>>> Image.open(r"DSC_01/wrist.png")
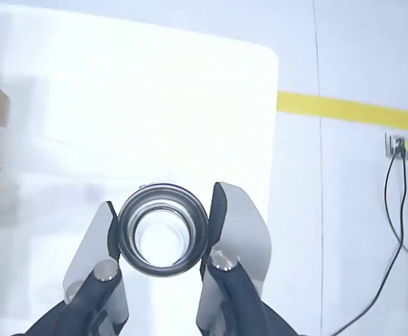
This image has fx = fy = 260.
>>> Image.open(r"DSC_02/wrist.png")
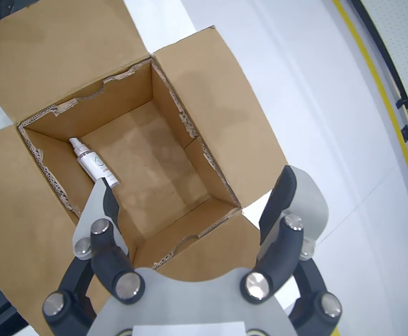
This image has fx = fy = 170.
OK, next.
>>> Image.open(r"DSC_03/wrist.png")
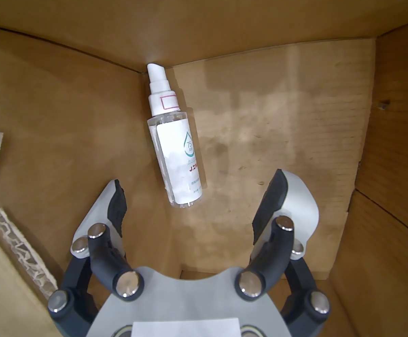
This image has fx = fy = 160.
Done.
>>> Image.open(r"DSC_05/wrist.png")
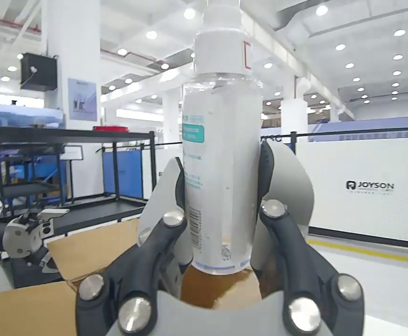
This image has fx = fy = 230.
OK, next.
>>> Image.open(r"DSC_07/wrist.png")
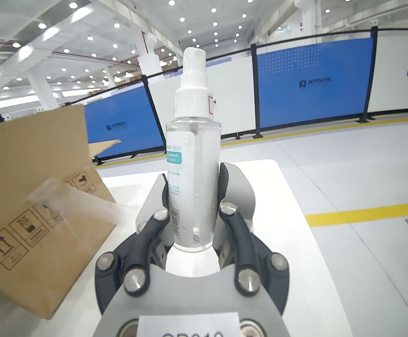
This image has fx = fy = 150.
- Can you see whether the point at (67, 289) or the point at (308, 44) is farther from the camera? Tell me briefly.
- The point at (308, 44) is farther.
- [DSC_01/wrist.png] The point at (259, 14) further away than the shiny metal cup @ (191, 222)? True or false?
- True.
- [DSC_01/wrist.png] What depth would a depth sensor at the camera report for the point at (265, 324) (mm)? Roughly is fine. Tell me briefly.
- Depth: 72 millimeters.
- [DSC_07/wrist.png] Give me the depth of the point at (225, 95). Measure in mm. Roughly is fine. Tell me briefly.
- It's 2176 millimeters away.
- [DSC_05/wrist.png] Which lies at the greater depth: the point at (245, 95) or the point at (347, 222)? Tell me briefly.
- Looks like the point at (347, 222).
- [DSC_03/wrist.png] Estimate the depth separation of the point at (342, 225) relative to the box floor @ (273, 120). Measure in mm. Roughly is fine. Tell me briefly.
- Roughly 28 millimeters farther from the camera.
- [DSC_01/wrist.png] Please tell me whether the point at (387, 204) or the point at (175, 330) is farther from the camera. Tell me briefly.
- I'd go with the point at (387, 204).
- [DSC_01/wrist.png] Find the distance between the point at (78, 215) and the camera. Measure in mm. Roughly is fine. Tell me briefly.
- Depth: 351 millimeters.
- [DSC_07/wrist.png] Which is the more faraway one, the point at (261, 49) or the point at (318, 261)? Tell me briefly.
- The point at (261, 49) is the more distant one.
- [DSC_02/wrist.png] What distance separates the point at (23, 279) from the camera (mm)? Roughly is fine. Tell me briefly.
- It's 220 millimeters away.
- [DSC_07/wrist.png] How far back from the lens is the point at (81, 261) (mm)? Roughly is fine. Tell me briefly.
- I'd estimate 286 millimeters.
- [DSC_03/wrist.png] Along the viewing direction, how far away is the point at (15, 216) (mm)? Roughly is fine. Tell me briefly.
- About 71 millimeters from the camera.
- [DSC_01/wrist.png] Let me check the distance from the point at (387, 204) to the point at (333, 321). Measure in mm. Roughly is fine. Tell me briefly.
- It comes to 568 millimeters.
